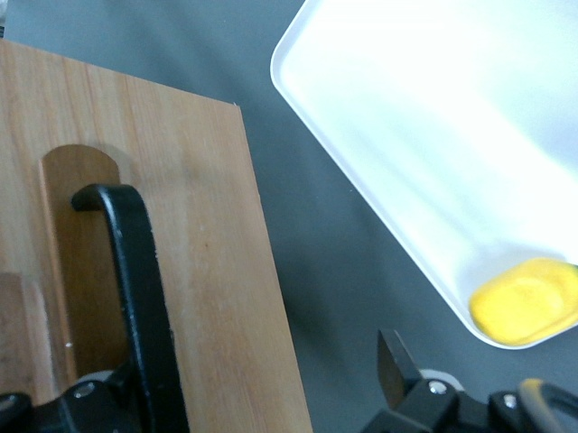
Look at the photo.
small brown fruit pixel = Not in the image
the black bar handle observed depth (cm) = 11.1
